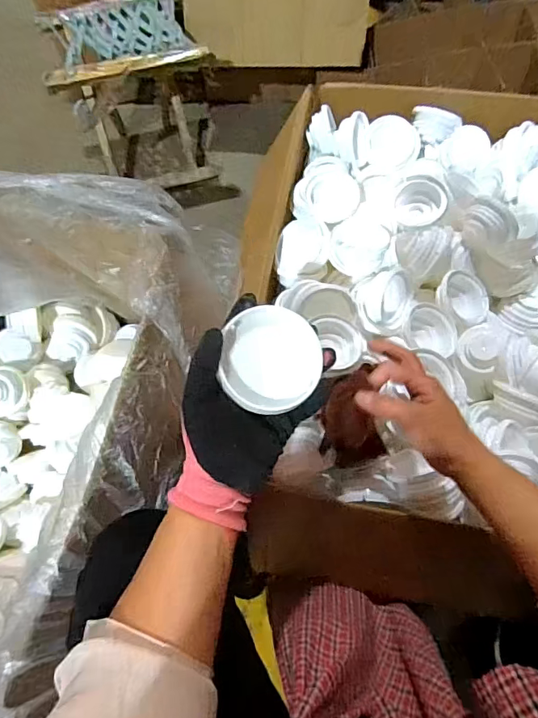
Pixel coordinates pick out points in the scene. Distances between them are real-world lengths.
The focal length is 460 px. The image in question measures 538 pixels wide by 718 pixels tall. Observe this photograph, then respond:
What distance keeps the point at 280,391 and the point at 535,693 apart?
1.069 ft

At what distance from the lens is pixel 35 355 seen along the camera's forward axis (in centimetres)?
85.6

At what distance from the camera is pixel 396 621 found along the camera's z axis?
23.49 inches

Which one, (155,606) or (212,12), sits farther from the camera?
(212,12)

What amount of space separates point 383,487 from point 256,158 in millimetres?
884

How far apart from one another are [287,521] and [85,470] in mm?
278

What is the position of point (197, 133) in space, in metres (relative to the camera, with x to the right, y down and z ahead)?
(-0.189, -0.595, 1.210)

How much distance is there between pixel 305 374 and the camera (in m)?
0.384

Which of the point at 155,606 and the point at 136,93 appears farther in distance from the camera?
the point at 136,93

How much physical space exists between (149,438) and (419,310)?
40.2 cm

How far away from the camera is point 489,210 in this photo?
24.35 inches

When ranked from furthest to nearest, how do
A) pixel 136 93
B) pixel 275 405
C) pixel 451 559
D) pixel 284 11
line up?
pixel 136 93 > pixel 284 11 > pixel 451 559 > pixel 275 405

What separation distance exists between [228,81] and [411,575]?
1.167 meters

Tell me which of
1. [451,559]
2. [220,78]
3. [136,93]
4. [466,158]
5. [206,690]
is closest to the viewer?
[206,690]

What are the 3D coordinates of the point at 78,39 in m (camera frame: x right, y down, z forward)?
(-0.402, -0.676, 0.968)

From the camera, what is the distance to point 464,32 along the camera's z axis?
1108mm

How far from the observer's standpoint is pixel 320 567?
63.8 centimetres

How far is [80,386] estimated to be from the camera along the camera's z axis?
2.854 ft

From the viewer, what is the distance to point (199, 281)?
0.699 m

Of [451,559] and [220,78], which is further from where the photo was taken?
[220,78]

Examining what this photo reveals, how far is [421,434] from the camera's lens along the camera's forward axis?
15.86 inches

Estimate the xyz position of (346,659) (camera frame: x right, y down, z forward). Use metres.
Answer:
(0.081, 0.315, 0.480)

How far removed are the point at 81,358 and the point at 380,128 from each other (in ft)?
2.199
